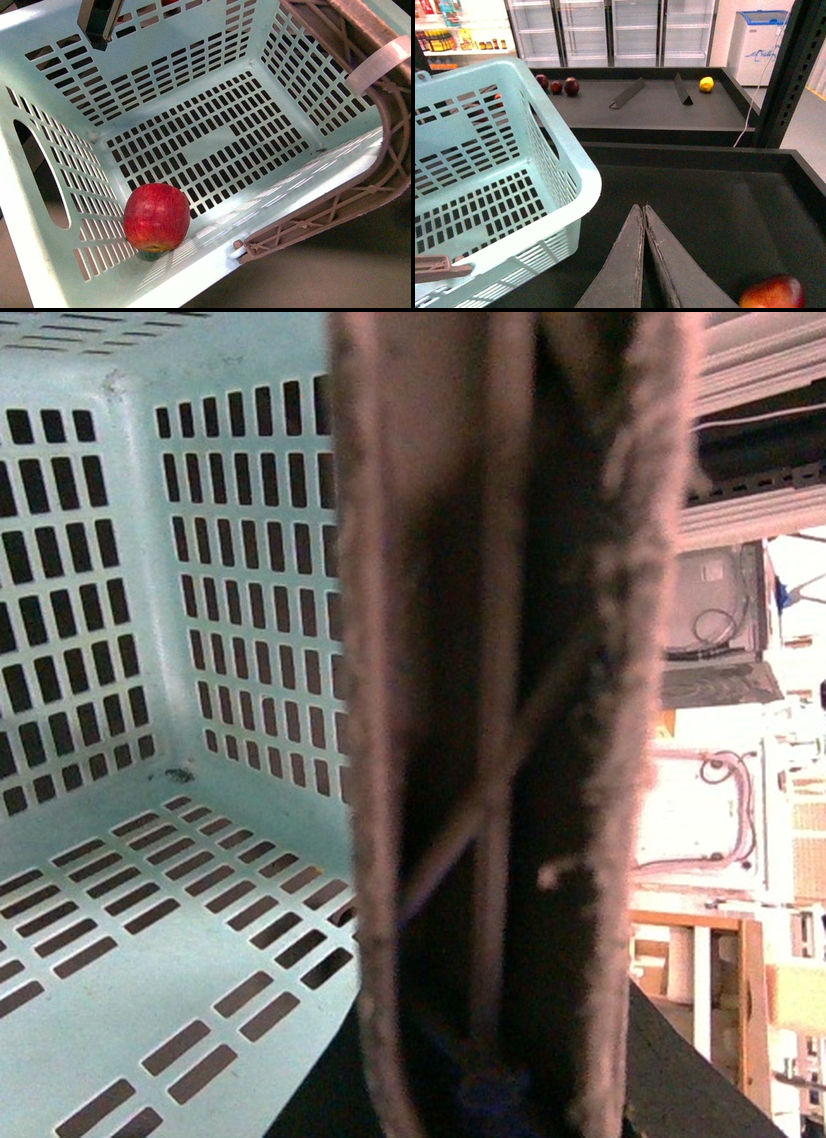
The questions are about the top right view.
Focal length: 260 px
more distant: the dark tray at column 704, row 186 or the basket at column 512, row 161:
dark tray
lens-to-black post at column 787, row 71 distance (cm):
64
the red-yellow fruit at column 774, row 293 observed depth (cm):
40
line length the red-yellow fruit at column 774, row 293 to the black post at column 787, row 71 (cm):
52
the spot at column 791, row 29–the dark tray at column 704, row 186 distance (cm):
43
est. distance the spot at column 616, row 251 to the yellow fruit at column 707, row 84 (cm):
131
